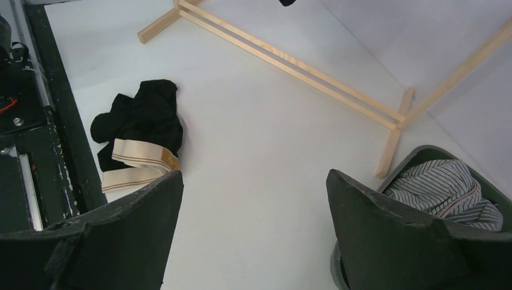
Robot, how far are your fingertips from the grey-and-white striped cloth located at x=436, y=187 in cm?
Approximately 38.5 centimetres
